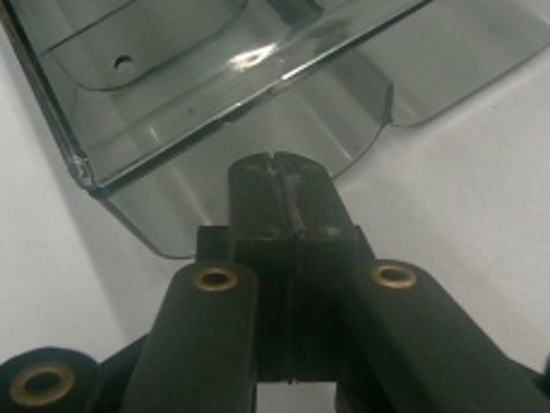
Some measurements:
what is distance of the spot at pixel (x=291, y=411) to the camera
Answer: 0.106 m
what is distance of the spot at pixel (x=351, y=411) to the camera
Answer: 0.078 m
what is distance of the spot at pixel (x=452, y=260) to the camera
Answer: 0.116 m
what is distance of the spot at pixel (x=10, y=349) to the camera
Answer: 0.121 m
what is distance of the spot at pixel (x=102, y=226) to the camera
Answer: 0.132 m
what is distance of the spot at pixel (x=440, y=61) to the camera
Answer: 0.137 m
